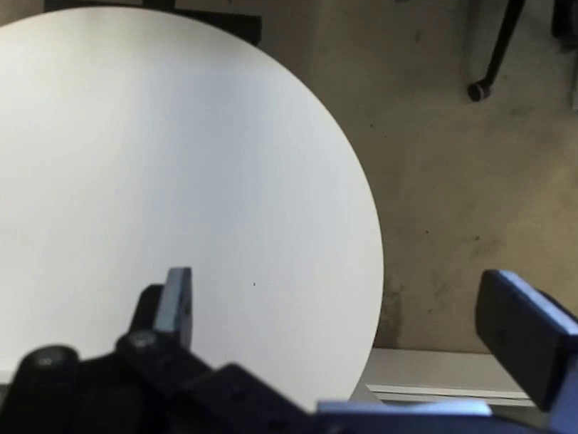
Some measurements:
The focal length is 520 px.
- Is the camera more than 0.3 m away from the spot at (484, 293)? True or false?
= false
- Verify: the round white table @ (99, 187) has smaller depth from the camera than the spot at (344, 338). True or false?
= true
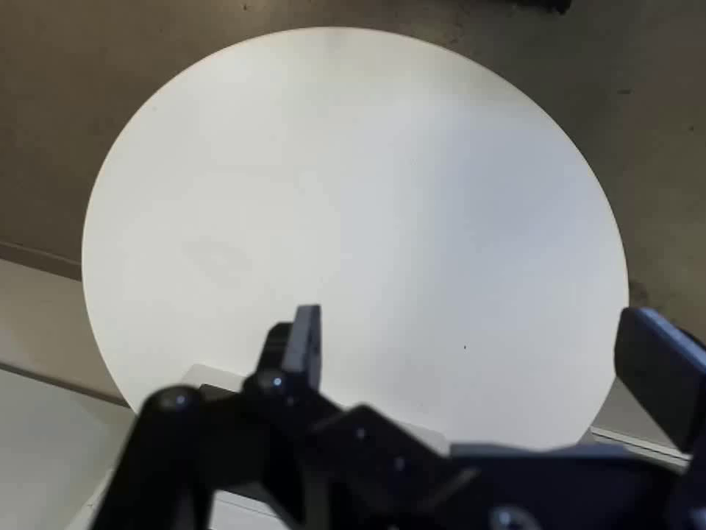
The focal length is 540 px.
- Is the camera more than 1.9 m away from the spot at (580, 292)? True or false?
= false
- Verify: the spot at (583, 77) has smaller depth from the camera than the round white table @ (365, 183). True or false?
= false
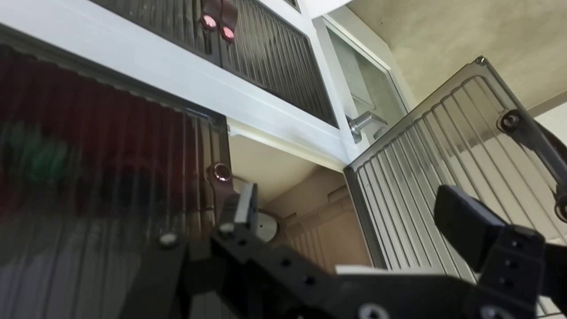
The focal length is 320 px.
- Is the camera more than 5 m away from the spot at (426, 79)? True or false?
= false
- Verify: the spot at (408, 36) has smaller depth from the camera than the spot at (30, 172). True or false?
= false
